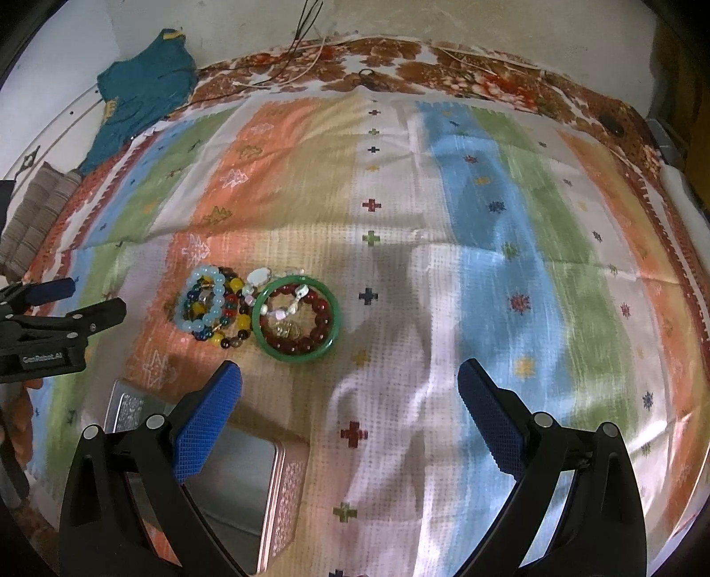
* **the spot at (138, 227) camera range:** 297 millimeters
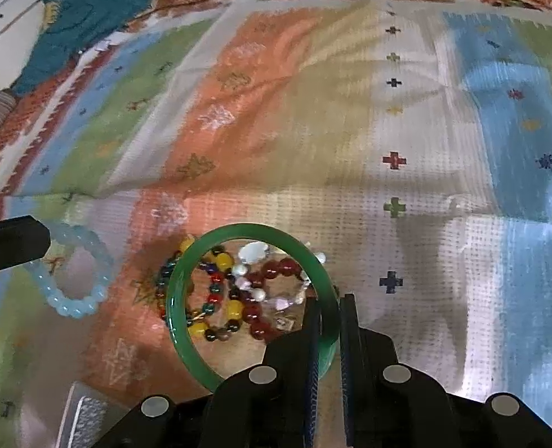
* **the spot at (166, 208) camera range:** 303 millimeters
